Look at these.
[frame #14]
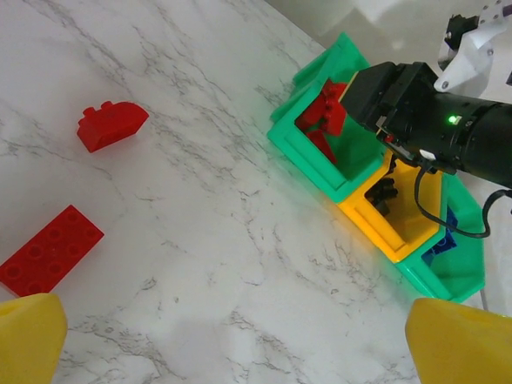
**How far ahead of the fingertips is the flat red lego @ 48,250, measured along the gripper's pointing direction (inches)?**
4.1

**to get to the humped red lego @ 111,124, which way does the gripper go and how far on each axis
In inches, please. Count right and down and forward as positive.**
-3.8, +0.0, +7.3

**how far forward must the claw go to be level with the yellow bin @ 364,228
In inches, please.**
11.1

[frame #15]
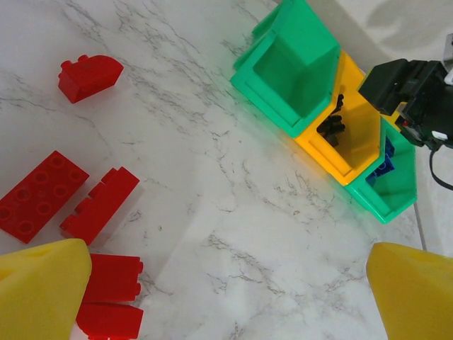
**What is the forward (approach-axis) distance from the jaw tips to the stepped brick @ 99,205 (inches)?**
3.8

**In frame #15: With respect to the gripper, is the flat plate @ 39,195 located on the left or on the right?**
left

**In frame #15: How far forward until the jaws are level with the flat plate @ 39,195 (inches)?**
3.5

